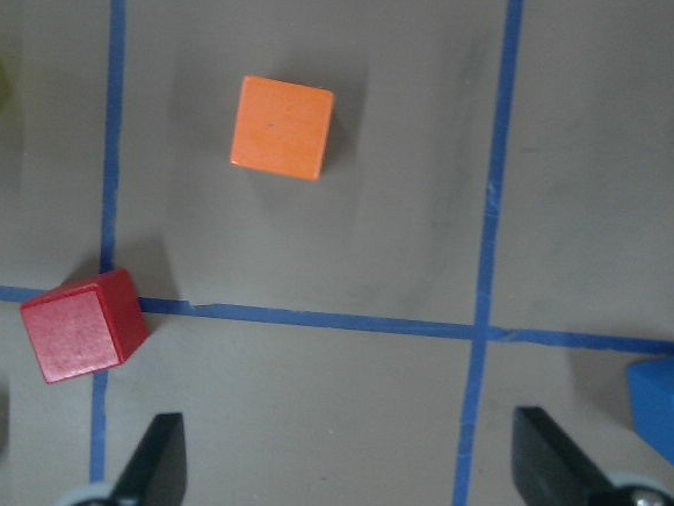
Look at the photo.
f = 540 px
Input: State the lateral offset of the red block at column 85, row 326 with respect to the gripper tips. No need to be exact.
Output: left by 14 centimetres
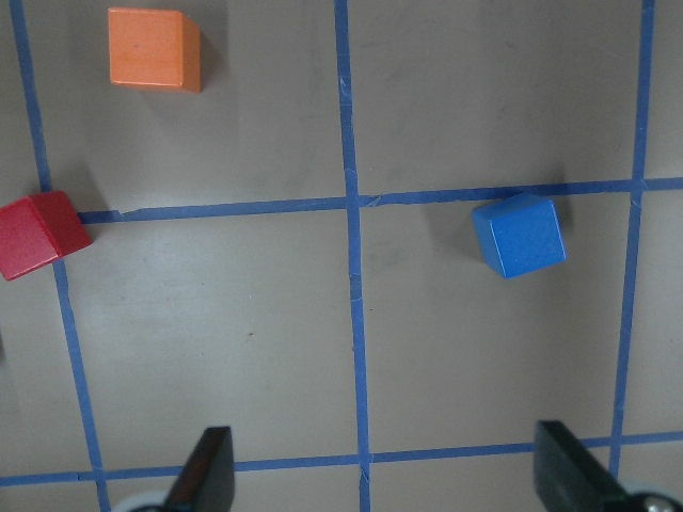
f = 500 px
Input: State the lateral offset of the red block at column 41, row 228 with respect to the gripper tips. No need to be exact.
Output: left by 23 centimetres
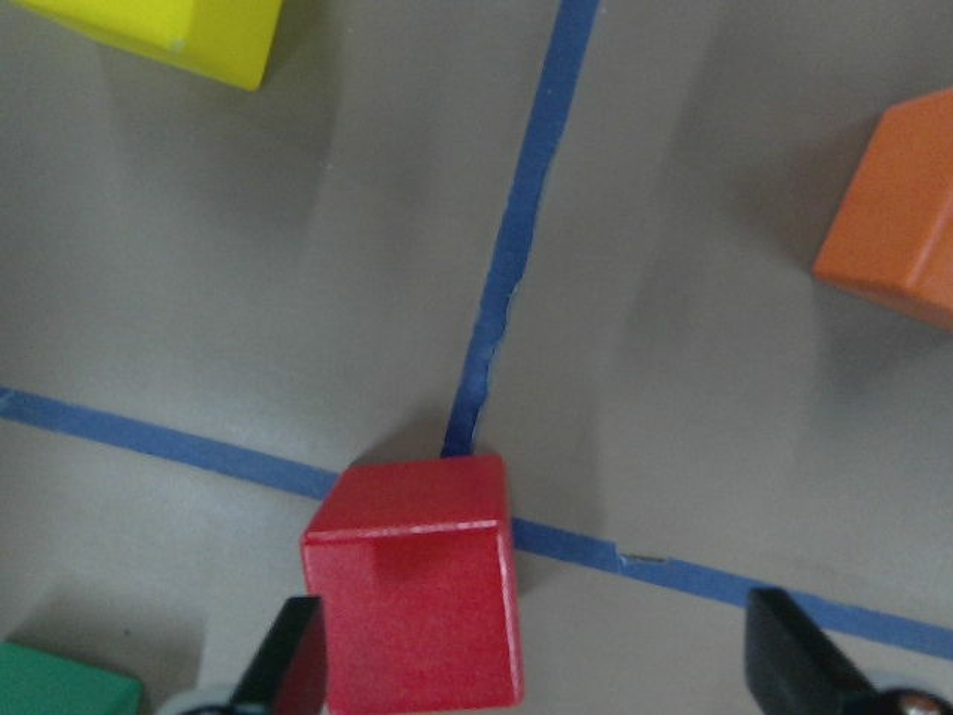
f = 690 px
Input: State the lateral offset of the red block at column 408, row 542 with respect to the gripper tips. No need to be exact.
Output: left by 3 centimetres
